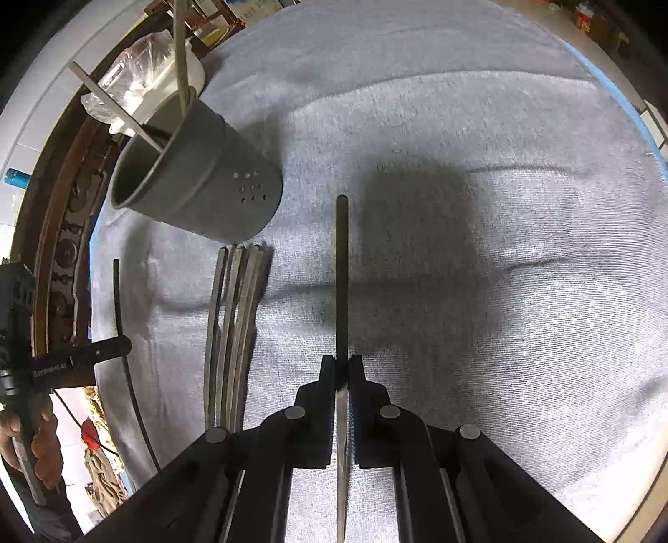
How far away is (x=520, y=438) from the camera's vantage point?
11.3 centimetres

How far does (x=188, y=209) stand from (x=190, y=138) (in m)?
0.042

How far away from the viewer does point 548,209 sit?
12.0cm

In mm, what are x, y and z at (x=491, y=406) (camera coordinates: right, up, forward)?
(91, -67, 123)

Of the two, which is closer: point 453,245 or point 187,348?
point 453,245

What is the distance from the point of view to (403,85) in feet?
0.522

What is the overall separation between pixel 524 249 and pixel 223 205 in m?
0.183

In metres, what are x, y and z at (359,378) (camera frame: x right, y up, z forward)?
(0.009, -0.035, 0.103)

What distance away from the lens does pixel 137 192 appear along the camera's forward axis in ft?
0.290

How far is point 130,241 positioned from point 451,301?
364mm

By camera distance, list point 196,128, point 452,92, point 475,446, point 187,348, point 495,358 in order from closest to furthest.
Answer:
point 475,446
point 196,128
point 495,358
point 452,92
point 187,348

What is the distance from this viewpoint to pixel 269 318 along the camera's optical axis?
0.169m

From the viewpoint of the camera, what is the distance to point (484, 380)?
126mm

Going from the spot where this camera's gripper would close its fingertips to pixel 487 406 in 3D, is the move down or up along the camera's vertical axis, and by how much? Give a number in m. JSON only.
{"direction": "down", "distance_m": 0.031}

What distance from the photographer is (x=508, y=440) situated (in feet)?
0.380

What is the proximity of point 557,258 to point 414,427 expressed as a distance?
13.9 centimetres

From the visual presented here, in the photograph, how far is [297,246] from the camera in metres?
0.170

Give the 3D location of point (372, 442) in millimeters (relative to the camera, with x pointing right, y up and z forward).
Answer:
(10, -46, 70)

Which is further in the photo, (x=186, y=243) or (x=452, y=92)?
(x=186, y=243)

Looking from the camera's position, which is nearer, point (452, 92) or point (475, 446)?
point (475, 446)

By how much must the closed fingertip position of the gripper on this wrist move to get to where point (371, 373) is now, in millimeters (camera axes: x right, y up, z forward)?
(19, -11, 18)

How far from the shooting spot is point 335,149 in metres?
0.171

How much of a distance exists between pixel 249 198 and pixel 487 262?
15.0cm

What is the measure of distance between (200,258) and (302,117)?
153 mm

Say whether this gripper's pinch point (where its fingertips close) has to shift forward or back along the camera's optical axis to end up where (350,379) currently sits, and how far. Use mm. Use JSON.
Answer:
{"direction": "back", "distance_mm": 25}

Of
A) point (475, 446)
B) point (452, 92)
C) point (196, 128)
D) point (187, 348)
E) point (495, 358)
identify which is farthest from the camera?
point (187, 348)

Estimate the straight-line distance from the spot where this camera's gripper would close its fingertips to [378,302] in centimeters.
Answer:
4.3
